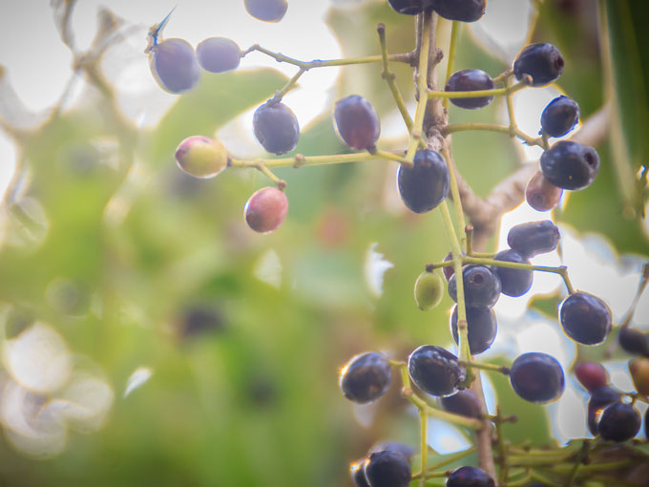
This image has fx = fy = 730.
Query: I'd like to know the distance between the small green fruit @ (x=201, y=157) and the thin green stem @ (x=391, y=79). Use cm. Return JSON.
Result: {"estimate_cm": 4.8}
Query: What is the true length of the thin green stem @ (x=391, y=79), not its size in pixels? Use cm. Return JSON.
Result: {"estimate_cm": 2.6}
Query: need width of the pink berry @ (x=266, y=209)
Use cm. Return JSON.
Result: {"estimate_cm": 1.0}
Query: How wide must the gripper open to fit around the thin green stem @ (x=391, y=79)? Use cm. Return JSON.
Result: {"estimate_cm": 0.2}
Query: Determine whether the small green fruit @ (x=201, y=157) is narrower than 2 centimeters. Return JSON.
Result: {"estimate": true}
